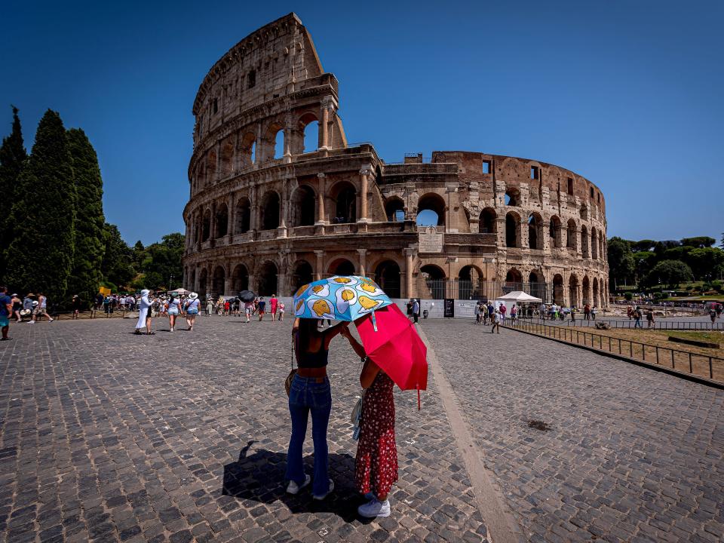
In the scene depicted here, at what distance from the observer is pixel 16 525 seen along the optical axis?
2494 mm

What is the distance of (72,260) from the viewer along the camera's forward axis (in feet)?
66.3

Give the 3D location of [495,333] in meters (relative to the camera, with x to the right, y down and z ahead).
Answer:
(6.49, 3.03, 15.12)

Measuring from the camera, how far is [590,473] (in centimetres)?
344

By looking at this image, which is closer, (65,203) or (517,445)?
(517,445)

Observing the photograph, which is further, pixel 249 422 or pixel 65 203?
pixel 65 203

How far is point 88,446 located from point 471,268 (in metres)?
25.4

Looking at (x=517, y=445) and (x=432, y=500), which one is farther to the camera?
(x=517, y=445)

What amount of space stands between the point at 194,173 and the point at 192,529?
132ft

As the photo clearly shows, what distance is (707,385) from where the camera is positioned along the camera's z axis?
6938mm

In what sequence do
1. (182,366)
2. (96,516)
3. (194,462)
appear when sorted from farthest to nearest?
(182,366)
(194,462)
(96,516)

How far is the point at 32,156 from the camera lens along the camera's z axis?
774 inches

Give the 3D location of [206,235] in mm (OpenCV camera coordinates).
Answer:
(-16655, -3831, 33188)

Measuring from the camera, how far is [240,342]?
11.0 metres

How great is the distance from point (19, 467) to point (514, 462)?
5444 millimetres

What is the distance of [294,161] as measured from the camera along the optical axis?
974 inches

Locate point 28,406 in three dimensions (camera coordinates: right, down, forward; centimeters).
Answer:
(-524, 211, 488)

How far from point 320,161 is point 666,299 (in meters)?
64.2

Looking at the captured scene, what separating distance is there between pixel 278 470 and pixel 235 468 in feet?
1.53

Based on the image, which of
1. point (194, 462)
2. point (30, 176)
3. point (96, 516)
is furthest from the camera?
point (30, 176)

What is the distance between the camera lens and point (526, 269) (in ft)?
96.1

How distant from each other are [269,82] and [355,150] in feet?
36.5

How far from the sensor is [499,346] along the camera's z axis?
11.4 metres
